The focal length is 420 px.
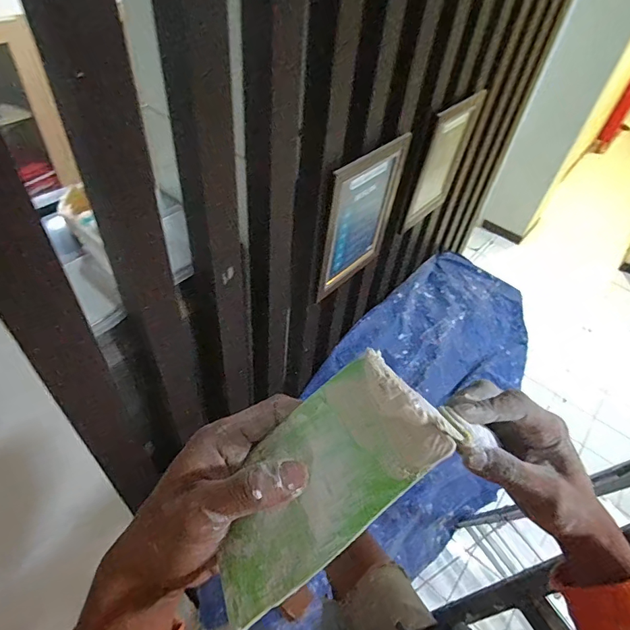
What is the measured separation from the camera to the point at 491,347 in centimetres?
227.1

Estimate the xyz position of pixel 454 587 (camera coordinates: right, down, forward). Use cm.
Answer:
(73.9, 144.0, 222.1)

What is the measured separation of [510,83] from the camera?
2.048m

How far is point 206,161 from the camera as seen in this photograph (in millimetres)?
964

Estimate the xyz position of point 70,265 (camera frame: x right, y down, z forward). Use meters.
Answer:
(-0.688, -0.139, 1.183)

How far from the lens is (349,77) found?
1084 millimetres

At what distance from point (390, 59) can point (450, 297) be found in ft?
4.850

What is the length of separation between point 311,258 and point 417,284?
1149mm

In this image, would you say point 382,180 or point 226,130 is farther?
point 382,180

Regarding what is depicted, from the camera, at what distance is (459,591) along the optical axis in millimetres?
2207

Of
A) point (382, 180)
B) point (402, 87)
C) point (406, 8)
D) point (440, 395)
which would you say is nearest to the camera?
point (406, 8)

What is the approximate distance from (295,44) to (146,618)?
43.64 inches

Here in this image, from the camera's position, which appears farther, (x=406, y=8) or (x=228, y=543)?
(x=406, y=8)

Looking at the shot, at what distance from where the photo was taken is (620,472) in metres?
0.758

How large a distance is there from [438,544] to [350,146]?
1.919 meters

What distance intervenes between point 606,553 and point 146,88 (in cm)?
99.4

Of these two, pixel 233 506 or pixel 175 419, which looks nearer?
pixel 233 506

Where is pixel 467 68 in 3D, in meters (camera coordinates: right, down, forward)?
(0.569, -0.918, 1.567)

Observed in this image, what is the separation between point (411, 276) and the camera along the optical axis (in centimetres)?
249.9

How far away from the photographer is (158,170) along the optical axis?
0.971m

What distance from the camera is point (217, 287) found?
1.187 m

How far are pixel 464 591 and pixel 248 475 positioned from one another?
2549 mm

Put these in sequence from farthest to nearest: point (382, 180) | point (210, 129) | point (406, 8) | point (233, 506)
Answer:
point (382, 180), point (406, 8), point (210, 129), point (233, 506)
